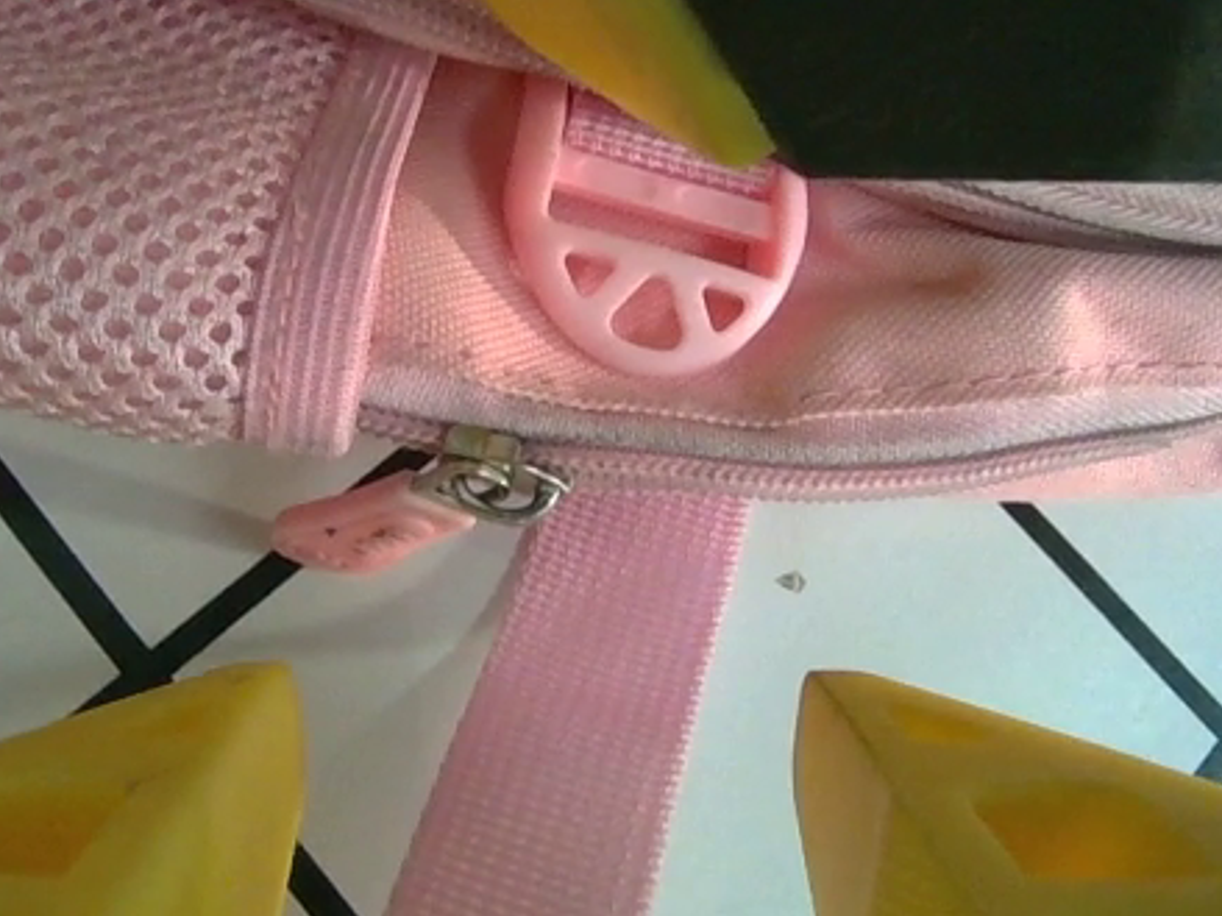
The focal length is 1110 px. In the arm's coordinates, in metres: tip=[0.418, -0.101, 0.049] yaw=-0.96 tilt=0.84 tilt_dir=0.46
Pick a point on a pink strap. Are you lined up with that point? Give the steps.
Pink strap: pixel (597, 708)
Spot straight below the gripper: (504, 732)
Gap right in the picture ~ 0.010 m
Gap up in the picture ~ 0.003 m
Picture right, in the arm's axes = (cos(yaw), sin(yaw)) = (cos(-0.96), sin(-0.96)) = (0.574, -0.819)
Picture up, in the arm's axes = (-sin(yaw), cos(yaw)) = (0.819, 0.574)
Move = gap right * picture right + gap up * picture up = 0.010 * (0.574, -0.819) + 0.003 * (0.819, 0.574) = (0.008, -0.006) m
Target = tip + move = (0.418, -0.101) + (0.008, -0.006) = (0.426, -0.107) m
Distance to move = sqrt(0.008**2 + (-0.006)**2) = 0.010 m
Lined up (within 0.02 m)? 0.010 < 0.02, so yes
